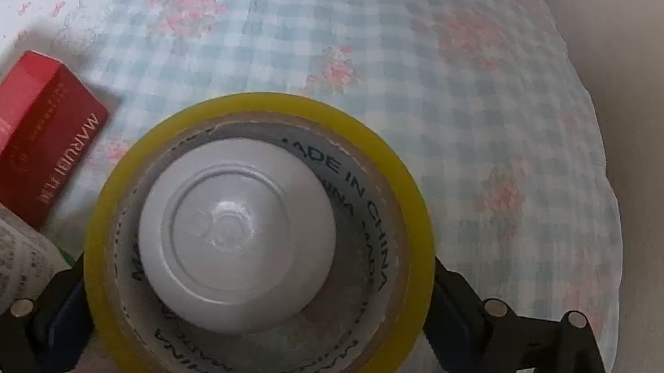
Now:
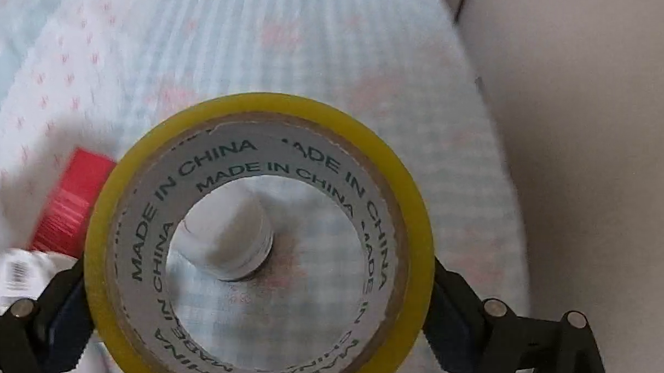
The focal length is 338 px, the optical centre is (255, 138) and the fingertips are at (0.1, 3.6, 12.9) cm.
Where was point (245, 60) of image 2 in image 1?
out of view
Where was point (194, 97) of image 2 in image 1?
[217, 0]
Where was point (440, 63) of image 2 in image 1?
[540, 20]
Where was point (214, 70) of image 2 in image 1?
out of view
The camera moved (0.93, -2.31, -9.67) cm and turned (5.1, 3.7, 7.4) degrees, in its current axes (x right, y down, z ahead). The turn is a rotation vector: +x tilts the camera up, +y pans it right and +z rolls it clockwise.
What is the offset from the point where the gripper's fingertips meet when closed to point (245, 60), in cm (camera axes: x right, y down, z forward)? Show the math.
In image 1: out of view, so can't triangulate
Depth by eye ~ 30.5 cm
Right of the camera = (x - centre x) * depth / focal length = (245 - 255) * 30.5 / 338 = -0.9 cm
Down from the camera = (y - centre y) * depth / focal length = (60 - 138) * 30.5 / 338 = -7.0 cm
From the fingertips = (right, down, depth) - fingertips = (-0.9, -7.0, 30.5) - (0.1, 3.6, 12.9) = (-1.0, -10.6, 17.6) cm
Between the fingers? no
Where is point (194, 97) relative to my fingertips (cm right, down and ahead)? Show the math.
In image 1: (217, 0)
Lens distortion: too large to triangulate
Depth by eye ~ 28.6 cm
Right of the camera = (x - centre x) * depth / focal length = (194 - 255) * 28.6 / 338 = -5.2 cm
Down from the camera = (y - centre y) * depth / focal length = (97 - 138) * 28.6 / 338 = -3.5 cm
From the fingertips = (right, down, depth) - fingertips = (-5.2, -3.5, 28.6) - (0.1, 3.6, 12.9) = (-5.3, -7.1, 15.7) cm
Between the fingers? no
